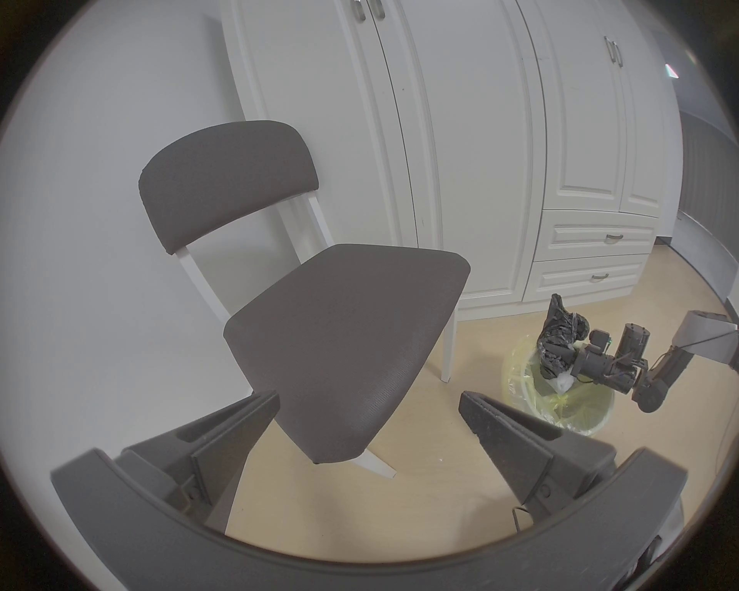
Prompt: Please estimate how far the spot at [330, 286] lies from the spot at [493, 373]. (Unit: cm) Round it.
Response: 59 cm

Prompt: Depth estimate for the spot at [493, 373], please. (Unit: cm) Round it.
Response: 57 cm

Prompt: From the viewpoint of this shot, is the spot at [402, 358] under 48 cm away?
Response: yes

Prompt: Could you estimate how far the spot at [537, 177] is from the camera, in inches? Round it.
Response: 16 in

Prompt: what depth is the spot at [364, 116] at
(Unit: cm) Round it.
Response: 38 cm

